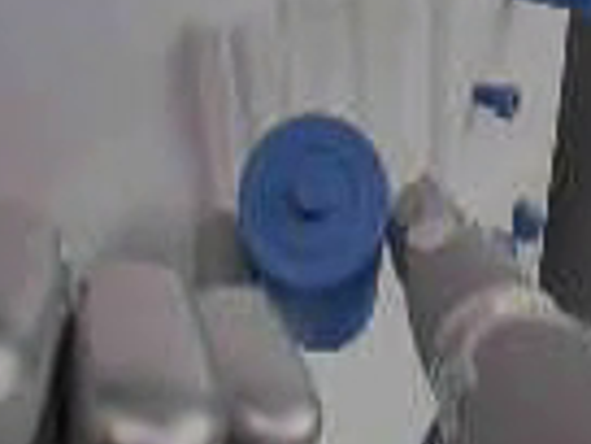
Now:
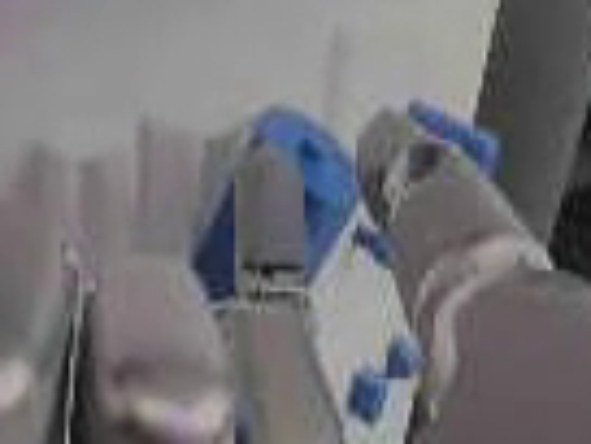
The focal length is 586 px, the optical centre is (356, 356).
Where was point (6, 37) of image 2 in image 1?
out of view
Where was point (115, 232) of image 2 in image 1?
[257, 105]
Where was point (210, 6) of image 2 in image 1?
out of view
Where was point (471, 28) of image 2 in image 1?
out of view
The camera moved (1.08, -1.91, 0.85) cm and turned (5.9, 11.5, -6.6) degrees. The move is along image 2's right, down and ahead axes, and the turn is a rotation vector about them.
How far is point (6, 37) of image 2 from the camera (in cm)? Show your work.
Same point in image 1: out of view, so can't triangulate
Estimated depth ≈ 10.4 cm
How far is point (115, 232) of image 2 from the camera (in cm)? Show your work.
Same point in image 1: (257, 105)
Lens distortion: too large to triangulate
Estimated depth ≈ 15.0 cm
